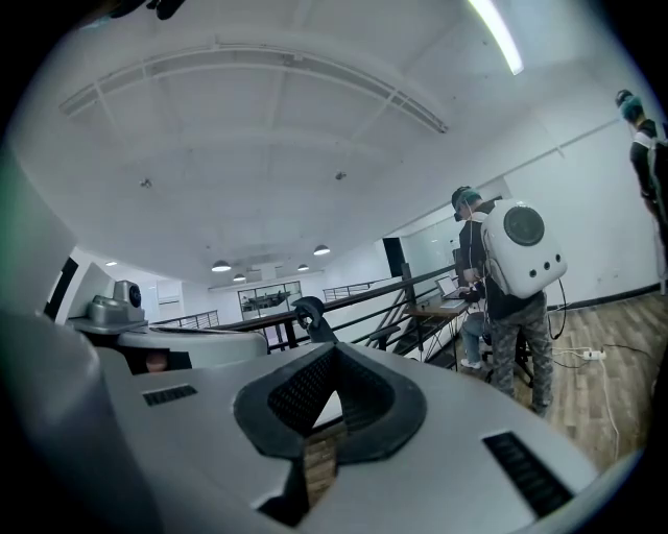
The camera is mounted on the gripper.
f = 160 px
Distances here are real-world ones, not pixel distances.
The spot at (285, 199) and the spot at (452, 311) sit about 4.14 m from each other.
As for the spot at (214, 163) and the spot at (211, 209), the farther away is the spot at (211, 209).
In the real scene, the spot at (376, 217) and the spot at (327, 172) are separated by 1.82 m, point to point.
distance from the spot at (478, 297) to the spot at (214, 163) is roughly 4.24 m
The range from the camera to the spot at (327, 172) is 3.33 m.
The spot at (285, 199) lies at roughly 3.86 m from the camera.
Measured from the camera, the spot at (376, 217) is 4.29 m away.
